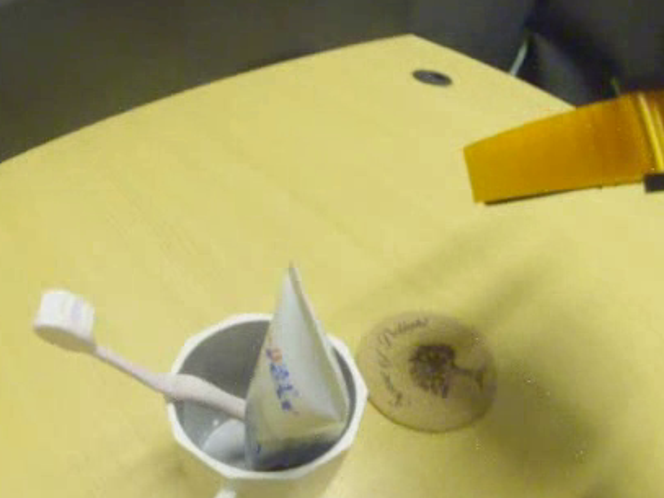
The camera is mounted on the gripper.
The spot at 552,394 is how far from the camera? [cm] Estimated at 30.9 cm.
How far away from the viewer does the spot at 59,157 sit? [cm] Maybe 46.2 cm.
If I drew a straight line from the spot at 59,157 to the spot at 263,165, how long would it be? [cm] They're about 20.8 cm apart.
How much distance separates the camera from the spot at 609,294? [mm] 388 mm, roughly.
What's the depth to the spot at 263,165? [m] Around 0.466 m.
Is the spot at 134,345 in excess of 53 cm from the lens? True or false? False.
